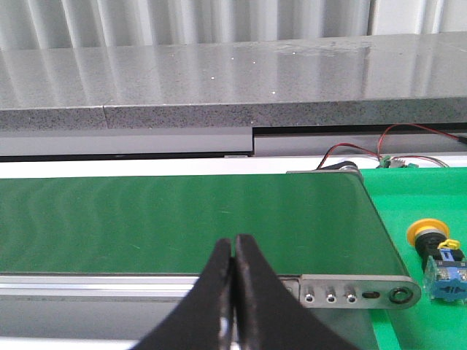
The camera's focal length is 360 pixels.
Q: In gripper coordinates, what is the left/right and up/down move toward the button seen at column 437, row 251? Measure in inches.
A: To line the gripper up with the button seen at column 437, row 251 in its own frame, it should move 7.1 in to the right and 4.5 in down.
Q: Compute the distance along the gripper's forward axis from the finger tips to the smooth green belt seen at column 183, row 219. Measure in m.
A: 0.189 m from the fingertips.
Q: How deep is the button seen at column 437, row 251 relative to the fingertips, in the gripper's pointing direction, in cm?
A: 18.1 cm along the approach axis.
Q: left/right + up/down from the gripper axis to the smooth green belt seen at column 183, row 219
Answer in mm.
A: The alignment correction needed for the smooth green belt seen at column 183, row 219 in the gripper frame is 47 mm to the left and 88 mm down.
